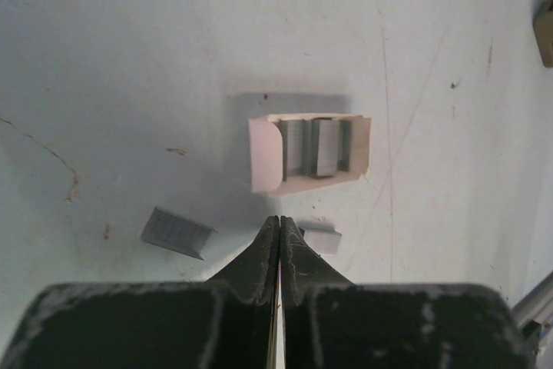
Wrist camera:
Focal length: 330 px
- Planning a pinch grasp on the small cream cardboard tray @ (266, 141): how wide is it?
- Somewhere near 3 cm.
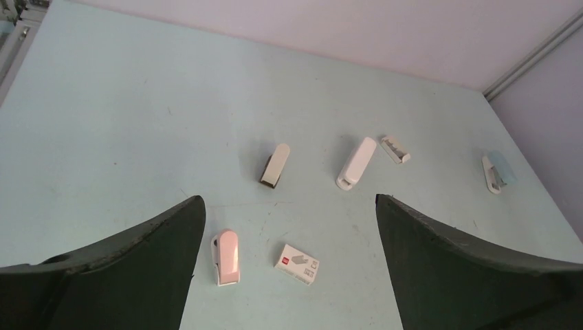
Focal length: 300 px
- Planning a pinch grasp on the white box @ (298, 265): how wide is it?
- Somewhere near 3 cm.
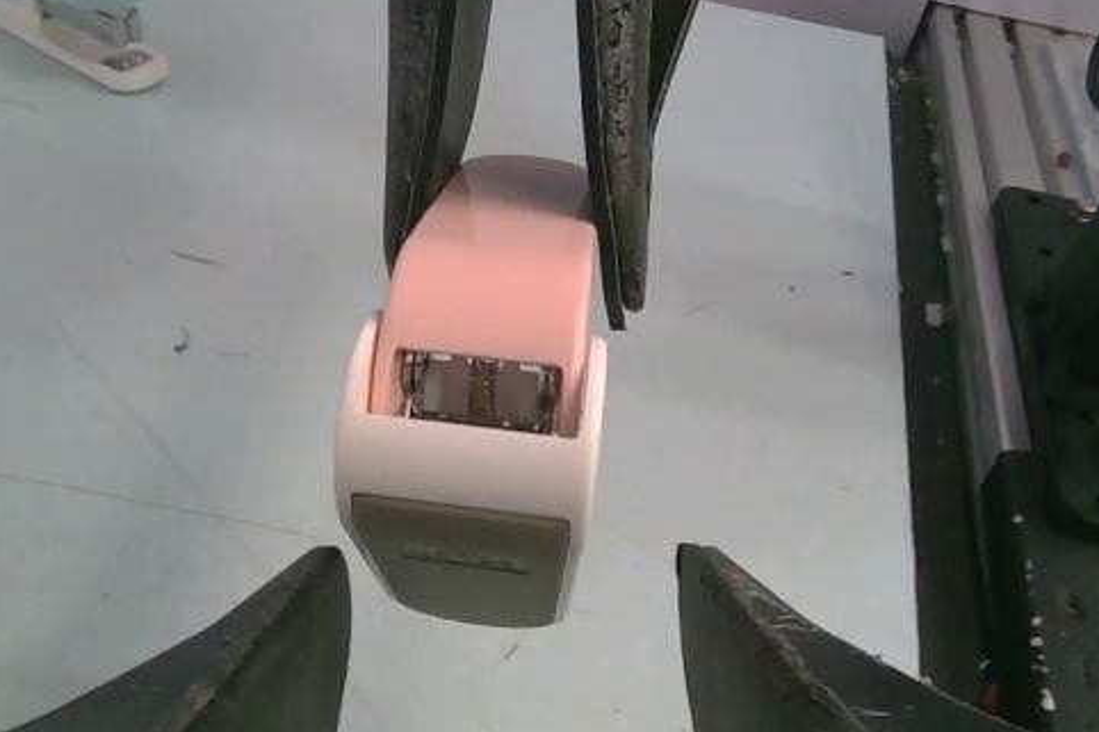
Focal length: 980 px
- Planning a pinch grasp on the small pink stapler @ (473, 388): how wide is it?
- Somewhere near 3 cm.
